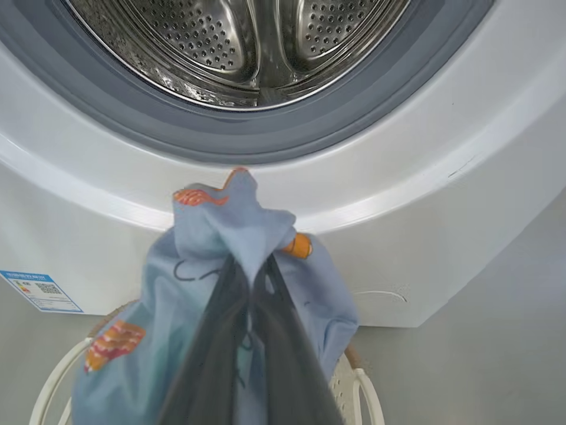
> Is the steel drum at pixel (236, 41) nearer to the camera than the point at (76, 267), or the other way round? Don't guess: give "null" if it isn't shown.
The point at (76, 267).
> Point to a washing machine, then give the depth in cm. Don't guess: give "null" if it isn't shown.
(413, 195), 25cm
> what is distance of the blue sticker at pixel (40, 290) to the camera
No need to be exact. Don't guess: give "null" if it isn't shown.
34cm.
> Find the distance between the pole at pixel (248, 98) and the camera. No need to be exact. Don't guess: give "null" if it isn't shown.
null
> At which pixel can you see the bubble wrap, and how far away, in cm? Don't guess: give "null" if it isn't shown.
null
